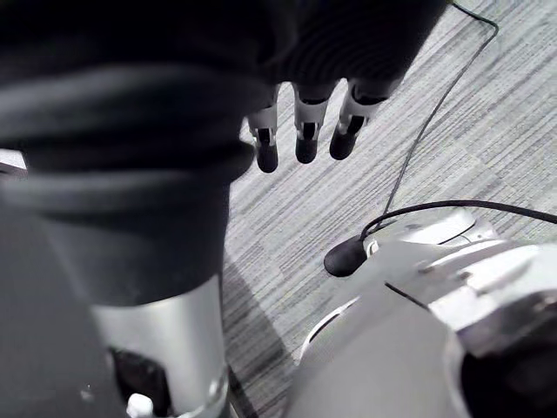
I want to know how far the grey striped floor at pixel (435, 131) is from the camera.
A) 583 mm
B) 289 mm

A) 583 mm

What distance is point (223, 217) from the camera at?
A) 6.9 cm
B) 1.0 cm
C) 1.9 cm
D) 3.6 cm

A) 6.9 cm

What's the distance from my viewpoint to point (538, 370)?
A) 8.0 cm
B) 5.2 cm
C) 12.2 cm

A) 8.0 cm

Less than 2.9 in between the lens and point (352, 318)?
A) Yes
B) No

B) No

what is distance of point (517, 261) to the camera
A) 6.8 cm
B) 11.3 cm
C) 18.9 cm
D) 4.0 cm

B) 11.3 cm

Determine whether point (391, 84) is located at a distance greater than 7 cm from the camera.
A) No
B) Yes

B) Yes

